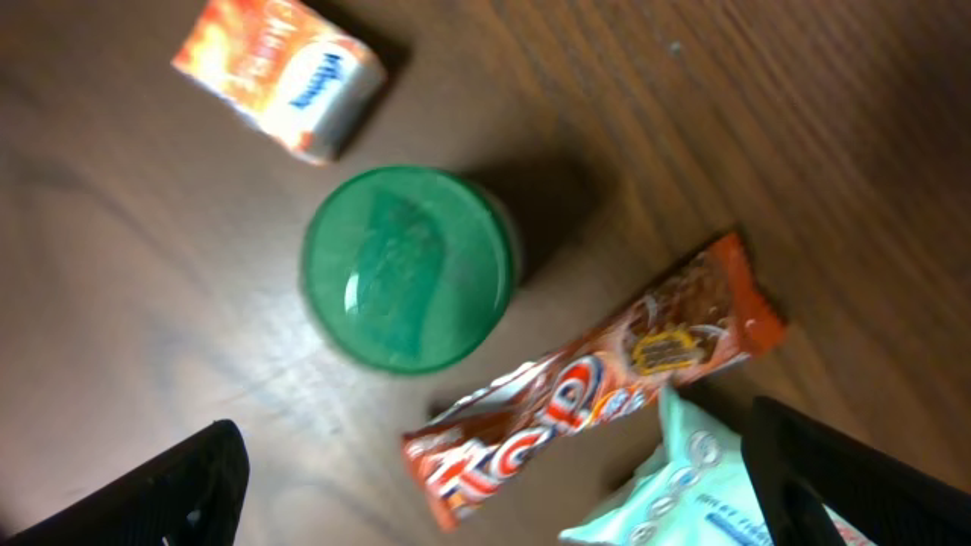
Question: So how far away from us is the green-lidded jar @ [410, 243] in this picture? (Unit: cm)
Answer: It's about 14.3 centimetres away.

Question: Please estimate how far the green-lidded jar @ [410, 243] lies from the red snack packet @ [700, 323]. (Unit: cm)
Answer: I get 13.0 centimetres.

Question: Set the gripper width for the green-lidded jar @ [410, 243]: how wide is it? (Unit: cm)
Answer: I'd put it at 6.4 centimetres.

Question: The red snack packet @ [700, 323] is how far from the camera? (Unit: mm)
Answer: It's about 204 millimetres away.

